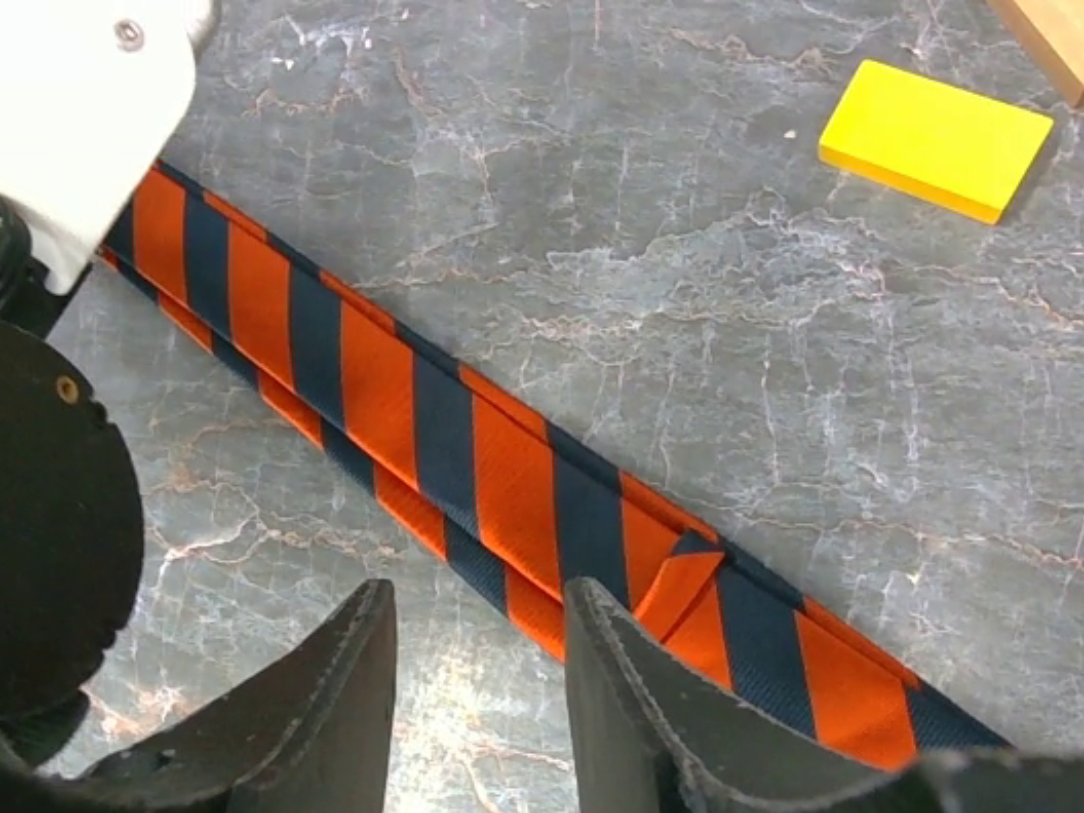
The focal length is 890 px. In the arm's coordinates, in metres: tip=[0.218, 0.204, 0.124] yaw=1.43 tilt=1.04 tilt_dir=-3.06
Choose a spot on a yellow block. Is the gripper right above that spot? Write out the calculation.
Yellow block: at (931, 138)
Going straight down, the gripper lands at: (620, 597)
Gap right in the picture ≈ 0.086 m
Gap up in the picture ≈ 0.118 m
Picture right, in the arm's axes = (cos(yaw), sin(yaw)) = (cos(1.43), sin(1.43)) = (0.140, 0.990)
Picture up, in the arm's axes = (-sin(yaw), cos(yaw)) = (-0.990, 0.140)
Move = gap right · picture right + gap up · picture up = 0.086 · (0.140, 0.990) + 0.118 · (-0.990, 0.140) = (-0.105, 0.102) m
Target = tip + move = (0.218, 0.204) + (-0.105, 0.102) = (0.113, 0.306) m
Length of the move = √((-0.105)² + 0.102²) = 0.146 m
Lined up (within 0.02 m)? 0.146 ≥ 0.02, so no
